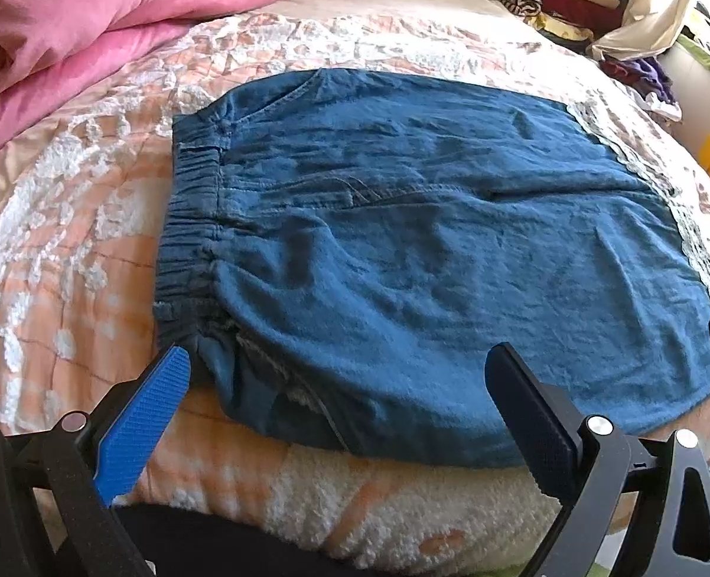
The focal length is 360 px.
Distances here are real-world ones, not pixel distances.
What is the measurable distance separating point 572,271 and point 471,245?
0.263ft

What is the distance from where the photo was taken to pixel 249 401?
0.156 metres

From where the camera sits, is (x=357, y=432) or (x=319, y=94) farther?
(x=319, y=94)

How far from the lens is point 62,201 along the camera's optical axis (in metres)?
0.228

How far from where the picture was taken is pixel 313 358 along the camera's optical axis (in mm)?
152

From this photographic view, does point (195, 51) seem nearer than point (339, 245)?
No

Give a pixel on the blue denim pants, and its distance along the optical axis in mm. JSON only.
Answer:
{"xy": [424, 250], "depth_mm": 217}

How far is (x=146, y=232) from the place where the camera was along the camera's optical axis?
0.704 feet

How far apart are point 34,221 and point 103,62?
1.125 ft

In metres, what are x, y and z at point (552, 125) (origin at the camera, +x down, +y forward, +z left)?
(-0.184, 0.352, -0.237)

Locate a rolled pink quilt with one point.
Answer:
(58, 2)

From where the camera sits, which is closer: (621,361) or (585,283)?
(621,361)

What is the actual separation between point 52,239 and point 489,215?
320mm

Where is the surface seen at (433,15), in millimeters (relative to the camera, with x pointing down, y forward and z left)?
(-638, 671, -200)

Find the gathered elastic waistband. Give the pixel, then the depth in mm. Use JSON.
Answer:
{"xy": [188, 227], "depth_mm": 196}

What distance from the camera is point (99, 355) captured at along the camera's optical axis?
0.170 m

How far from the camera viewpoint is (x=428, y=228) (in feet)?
0.733

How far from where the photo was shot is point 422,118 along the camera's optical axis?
300 millimetres

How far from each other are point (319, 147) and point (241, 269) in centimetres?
12.9

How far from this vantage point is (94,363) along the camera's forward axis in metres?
0.168

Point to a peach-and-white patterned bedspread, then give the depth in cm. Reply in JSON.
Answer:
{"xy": [58, 250], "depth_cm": 19.7}
